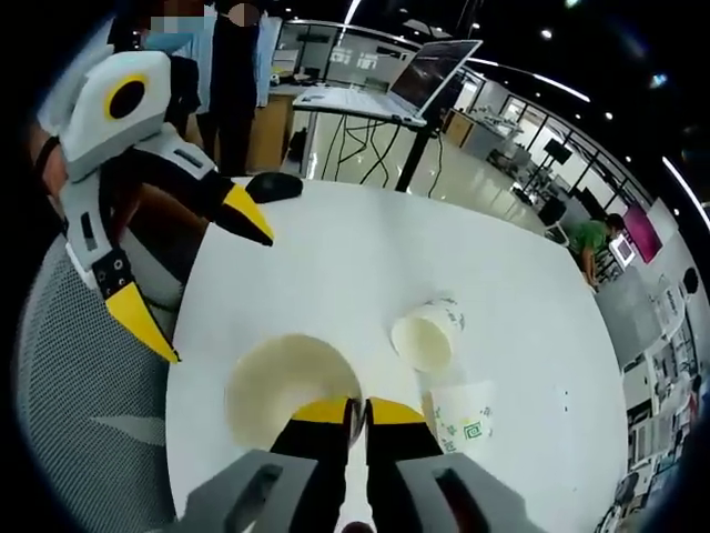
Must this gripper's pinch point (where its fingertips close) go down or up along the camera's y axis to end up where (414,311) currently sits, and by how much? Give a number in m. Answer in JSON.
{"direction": "up", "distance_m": 0.025}

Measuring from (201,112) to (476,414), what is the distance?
1.295m

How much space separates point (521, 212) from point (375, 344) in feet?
11.973

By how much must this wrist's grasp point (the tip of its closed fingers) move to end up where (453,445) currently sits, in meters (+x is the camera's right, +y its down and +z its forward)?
(0.077, 0.094, 0.034)

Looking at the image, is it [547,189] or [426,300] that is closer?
[426,300]

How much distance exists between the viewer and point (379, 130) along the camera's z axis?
300.3 centimetres

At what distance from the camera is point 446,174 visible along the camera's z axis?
99.22 inches

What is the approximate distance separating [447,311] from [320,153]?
2.265 m

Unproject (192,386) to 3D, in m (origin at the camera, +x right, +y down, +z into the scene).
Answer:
(-0.163, 0.103, 0.172)

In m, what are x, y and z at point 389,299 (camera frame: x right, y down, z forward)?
(0.043, 0.021, 0.296)

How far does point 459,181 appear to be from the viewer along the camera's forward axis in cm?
252.6

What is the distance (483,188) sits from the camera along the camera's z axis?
2.690m

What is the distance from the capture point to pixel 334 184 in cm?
42.1

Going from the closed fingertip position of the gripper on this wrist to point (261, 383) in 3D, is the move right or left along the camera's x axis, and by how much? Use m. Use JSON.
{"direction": "left", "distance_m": 0.064}

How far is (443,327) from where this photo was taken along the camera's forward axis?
211mm

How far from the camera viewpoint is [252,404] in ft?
0.343

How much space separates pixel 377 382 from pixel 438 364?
0.218 ft

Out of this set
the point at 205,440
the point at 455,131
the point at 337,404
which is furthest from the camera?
the point at 455,131

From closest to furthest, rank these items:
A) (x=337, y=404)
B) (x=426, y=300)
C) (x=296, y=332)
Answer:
(x=337, y=404) < (x=296, y=332) < (x=426, y=300)

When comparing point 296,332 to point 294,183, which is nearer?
point 296,332

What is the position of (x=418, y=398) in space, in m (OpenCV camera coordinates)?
(0.068, 0.127, 0.228)

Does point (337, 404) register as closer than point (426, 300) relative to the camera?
Yes

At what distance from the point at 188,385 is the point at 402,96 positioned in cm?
70.0

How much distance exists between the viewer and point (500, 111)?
3.428 metres

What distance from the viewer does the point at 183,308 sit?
0.214 meters

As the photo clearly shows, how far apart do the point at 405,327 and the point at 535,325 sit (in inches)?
12.42

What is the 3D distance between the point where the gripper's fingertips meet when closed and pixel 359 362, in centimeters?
11.4
